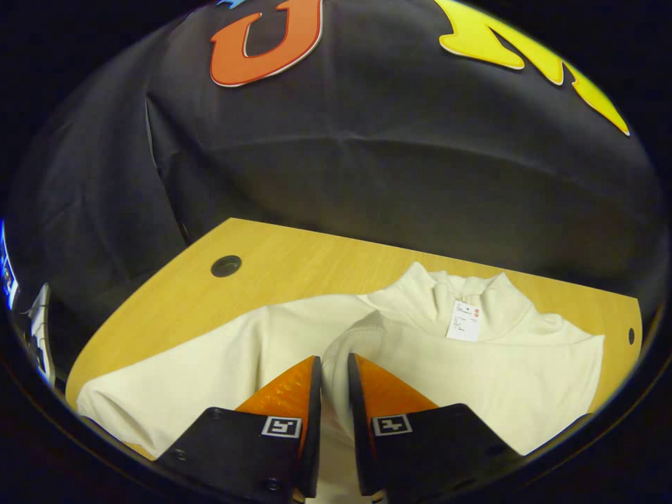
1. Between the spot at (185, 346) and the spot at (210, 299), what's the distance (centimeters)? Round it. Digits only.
9
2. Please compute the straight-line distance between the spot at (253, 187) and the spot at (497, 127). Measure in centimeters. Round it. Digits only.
43
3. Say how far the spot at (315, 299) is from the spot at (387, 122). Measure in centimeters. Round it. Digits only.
28
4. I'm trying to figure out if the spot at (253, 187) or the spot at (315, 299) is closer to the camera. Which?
spot at (315, 299)
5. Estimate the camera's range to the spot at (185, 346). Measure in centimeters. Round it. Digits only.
20
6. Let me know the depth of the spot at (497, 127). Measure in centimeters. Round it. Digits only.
18
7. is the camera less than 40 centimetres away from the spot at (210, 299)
yes
